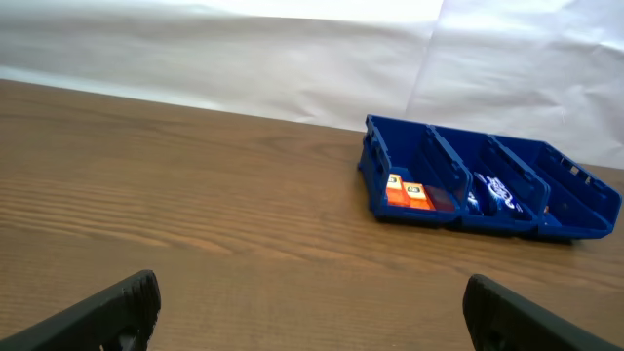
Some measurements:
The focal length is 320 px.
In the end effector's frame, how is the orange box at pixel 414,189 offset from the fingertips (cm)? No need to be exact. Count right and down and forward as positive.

(12, 12, 29)

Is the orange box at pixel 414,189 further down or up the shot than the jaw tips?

Up.

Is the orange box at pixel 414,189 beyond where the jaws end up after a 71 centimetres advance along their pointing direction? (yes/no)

No.

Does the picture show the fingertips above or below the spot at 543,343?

Above.

